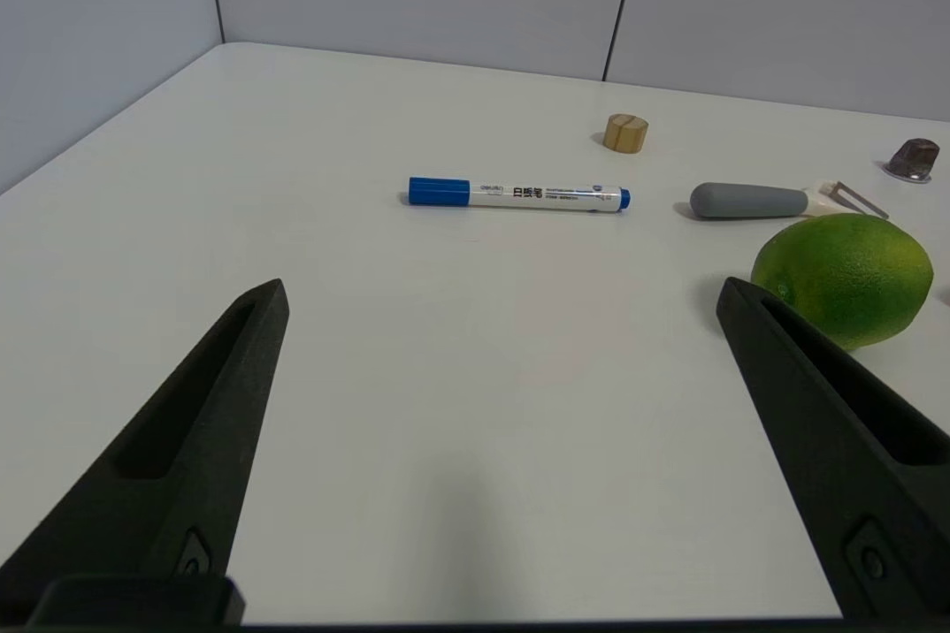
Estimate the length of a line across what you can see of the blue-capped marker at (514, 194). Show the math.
Real size ≈ 14.3 cm
Edges: (409, 190), (630, 199)
Apparent size = √((630 - 409)² + (199 - 190)²) = 221 px
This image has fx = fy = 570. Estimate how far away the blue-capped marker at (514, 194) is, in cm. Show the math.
Depth = focal length · real size / apparent size = 570 · 14.3 / 221 = 36.9 cm
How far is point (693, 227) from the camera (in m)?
0.376
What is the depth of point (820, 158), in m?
0.492
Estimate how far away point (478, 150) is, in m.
0.437
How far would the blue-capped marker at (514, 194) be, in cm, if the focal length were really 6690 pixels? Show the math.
Depth = focal length · real size / apparent size = 6690 · 14.3 / 221 = 432.9 cm
